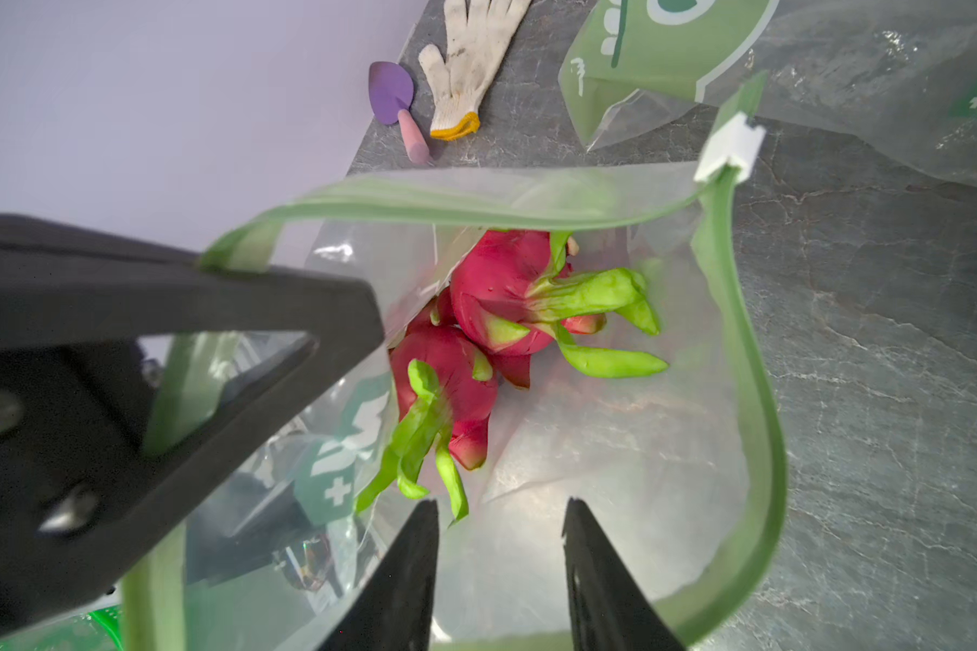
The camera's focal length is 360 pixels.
TCP line-up move for the bag at pixel column 898, row 73: 21.6cm to the right, 11.0cm up.
the bag at pixel column 898, row 73 forward offset from fingertips along the approach axis: 17.1cm.
